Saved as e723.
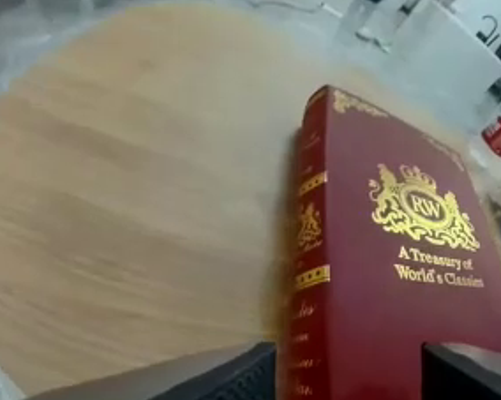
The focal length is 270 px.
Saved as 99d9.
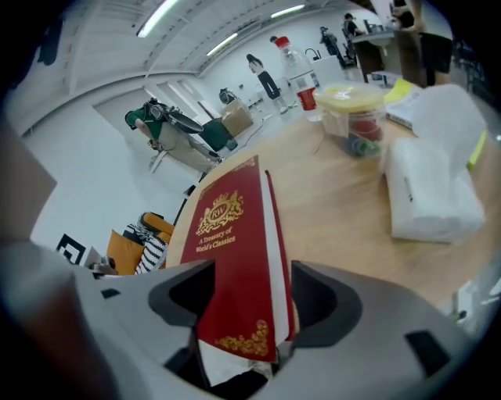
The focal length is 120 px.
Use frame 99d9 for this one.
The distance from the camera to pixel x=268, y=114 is 214.5 cm.
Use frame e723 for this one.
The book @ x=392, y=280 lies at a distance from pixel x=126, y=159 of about 17.9 cm.
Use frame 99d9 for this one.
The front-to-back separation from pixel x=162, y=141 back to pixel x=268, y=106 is 156.5 cm.
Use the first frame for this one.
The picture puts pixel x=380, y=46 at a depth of 188.6 cm.
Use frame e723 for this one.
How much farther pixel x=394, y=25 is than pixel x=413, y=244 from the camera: 249.8 cm.
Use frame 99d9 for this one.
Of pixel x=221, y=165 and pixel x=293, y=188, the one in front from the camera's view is pixel x=293, y=188.
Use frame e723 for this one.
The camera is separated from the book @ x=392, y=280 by 12.1 cm.
